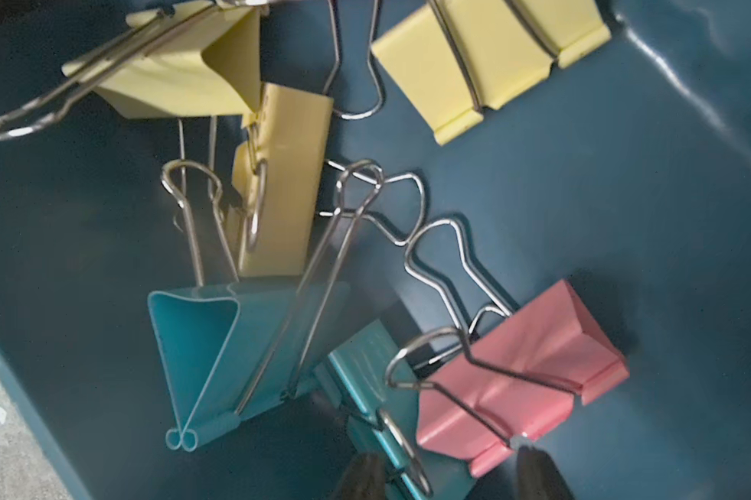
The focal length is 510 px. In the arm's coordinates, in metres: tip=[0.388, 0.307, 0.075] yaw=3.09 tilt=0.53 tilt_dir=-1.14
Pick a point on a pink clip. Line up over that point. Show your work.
Pink clip: at (519, 377)
Where the gripper would land: (486, 403)
Error right in the picture ~ 0.009 m
Error up in the picture ~ 0.007 m
Picture right, in the arm's axes = (cos(yaw), sin(yaw)) = (cos(3.09), sin(3.09)) = (-0.999, 0.052)
Picture up, in the arm's axes = (-sin(yaw), cos(yaw)) = (-0.052, -0.999)
Move = error right * picture right + error up * picture up = 0.009 * (-0.999, 0.052) + 0.007 * (-0.052, -0.999) = (-0.009, -0.007) m
Target = tip + move = (0.388, 0.307) + (-0.009, -0.007) = (0.379, 0.300) m
Length of the move = sqrt((-0.009)**2 + (-0.007)**2) = 0.011 m
Lined up before the move (within 0.02 m)? 0.011 < 0.02, so yes
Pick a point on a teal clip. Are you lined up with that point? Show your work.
Teal clip: at (427, 495)
Where the gripper would land: (486, 403)
Error right in the picture ~ -0.016 m
Error up in the picture ~ -0.026 m
Picture right, in the arm's axes = (cos(yaw), sin(yaw)) = (cos(3.09), sin(3.09)) = (-0.999, 0.052)
Picture up, in the arm's axes = (-sin(yaw), cos(yaw)) = (-0.052, -0.999)
Move = error right * picture right + error up * picture up = -0.016 * (-0.999, 0.052) + (-0.026) * (-0.052, -0.999) = (0.017, 0.025) m
Target = tip + move = (0.388, 0.307) + (0.017, 0.025) = (0.405, 0.332) m
Length of the move = sqrt(0.017**2 + 0.025**2) = 0.030 m
Lined up (within 0.02 m)? 0.030 >= 0.02, so no
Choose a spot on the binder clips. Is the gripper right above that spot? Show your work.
Binder clips: at (284, 170)
Where the gripper would land: (486, 403)
Error right in the picture ~ -0.059 m
Error up in the picture ~ 0.053 m
Picture right, in the arm's axes = (cos(yaw), sin(yaw)) = (cos(3.09), sin(3.09)) = (-0.999, 0.052)
Picture up, in the arm's axes = (-sin(yaw), cos(yaw)) = (-0.052, -0.999)
Move = error right * picture right + error up * picture up = -0.059 * (-0.999, 0.052) + 0.053 * (-0.052, -0.999) = (0.056, -0.056) m
Target = tip + move = (0.388, 0.307) + (0.056, -0.056) = (0.444, 0.251) m
Length of the move = sqrt(0.056**2 + (-0.056)**2) = 0.079 m
Lined up (within 0.02 m)? 0.079 >= 0.02, so no
